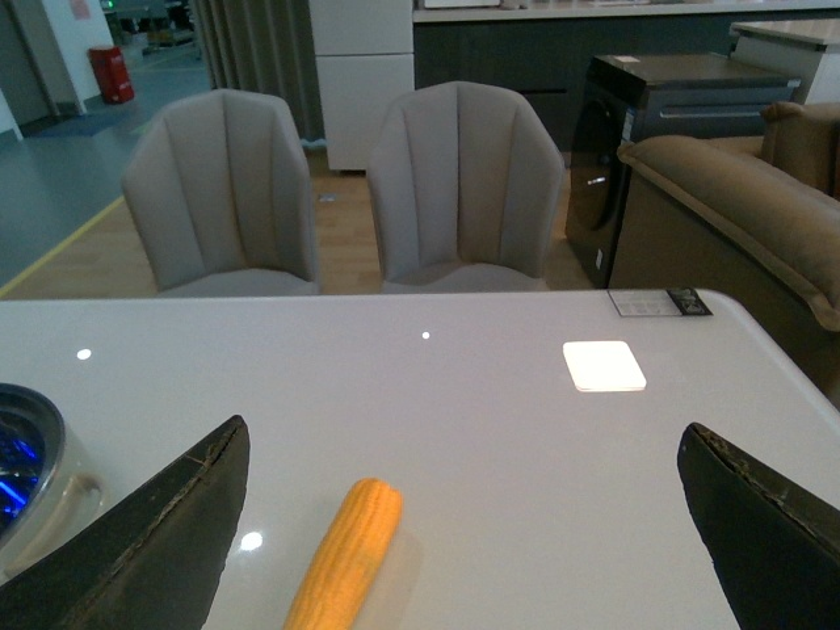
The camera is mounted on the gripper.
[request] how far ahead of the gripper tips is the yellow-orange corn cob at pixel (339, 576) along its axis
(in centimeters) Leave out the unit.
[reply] 15.7
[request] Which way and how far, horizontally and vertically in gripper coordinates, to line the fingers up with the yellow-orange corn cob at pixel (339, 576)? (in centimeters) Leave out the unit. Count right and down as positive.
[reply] (-6.7, 27.9)
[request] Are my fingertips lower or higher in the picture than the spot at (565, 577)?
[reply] higher
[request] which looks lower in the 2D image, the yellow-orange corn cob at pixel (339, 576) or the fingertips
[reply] the yellow-orange corn cob at pixel (339, 576)
